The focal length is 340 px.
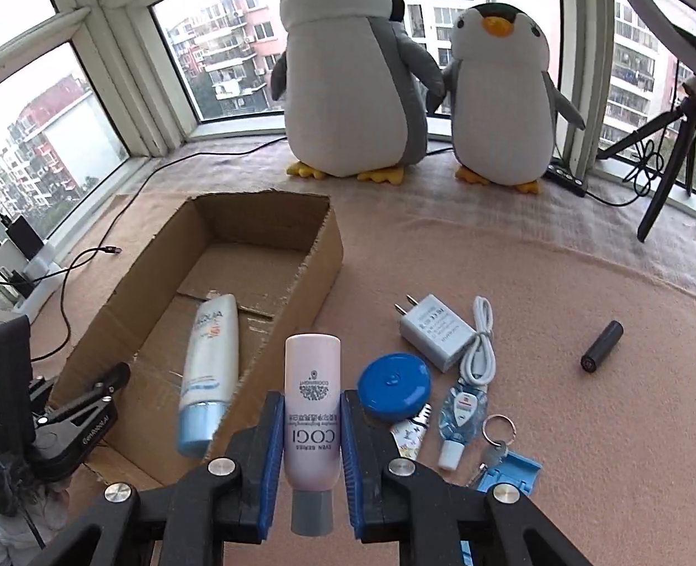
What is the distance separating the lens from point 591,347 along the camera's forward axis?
217 millimetres

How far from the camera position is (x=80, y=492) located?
18.9 centimetres

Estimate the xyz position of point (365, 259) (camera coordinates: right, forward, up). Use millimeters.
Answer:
(16, 317, 22)

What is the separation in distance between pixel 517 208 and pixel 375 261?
0.585 ft

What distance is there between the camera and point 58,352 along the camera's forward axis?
0.30 metres

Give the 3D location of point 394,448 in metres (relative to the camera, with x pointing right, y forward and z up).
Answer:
(0.014, 0.088, -0.046)

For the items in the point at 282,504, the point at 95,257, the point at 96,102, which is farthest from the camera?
the point at 96,102

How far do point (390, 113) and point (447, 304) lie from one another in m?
0.22

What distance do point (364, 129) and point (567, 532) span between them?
40.9 cm

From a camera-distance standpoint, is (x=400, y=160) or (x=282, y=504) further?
(x=400, y=160)

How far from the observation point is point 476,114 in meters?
0.32

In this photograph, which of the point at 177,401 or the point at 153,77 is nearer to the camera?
the point at 177,401

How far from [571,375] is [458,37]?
326 millimetres

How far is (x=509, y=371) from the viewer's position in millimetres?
228

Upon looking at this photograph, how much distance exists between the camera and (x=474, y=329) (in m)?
0.23

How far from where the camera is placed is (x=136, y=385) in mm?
254

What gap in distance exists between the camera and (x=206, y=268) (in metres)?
0.33

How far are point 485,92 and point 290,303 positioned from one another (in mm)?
288

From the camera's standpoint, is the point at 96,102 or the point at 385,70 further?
the point at 96,102

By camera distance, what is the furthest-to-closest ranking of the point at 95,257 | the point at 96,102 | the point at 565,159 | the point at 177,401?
1. the point at 96,102
2. the point at 95,257
3. the point at 565,159
4. the point at 177,401

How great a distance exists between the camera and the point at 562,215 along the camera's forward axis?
0.33m

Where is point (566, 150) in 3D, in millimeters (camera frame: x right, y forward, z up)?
(295, 366, 181)

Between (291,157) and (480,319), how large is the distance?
0.36 meters
